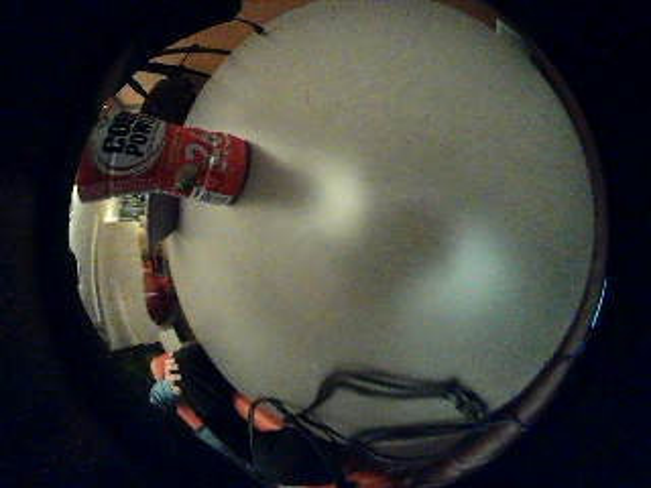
Prompt: Estimate how far from the lens pixel (438, 267) is. Give it in inches. Just the number.
Response: 2.5

Prompt: Depth ordering question: pixel (192, 277) in front of pixel (438, 234) relative to the camera? Answer yes or no.
Response: No.

Prompt: Where along the depth axis is pixel (196, 301), counting from the camera in inches? Just the number.
Response: 7.4

Prompt: am i right that pixel (418, 281) is further from camera than pixel (190, 238)
Answer yes or no.
Response: No.

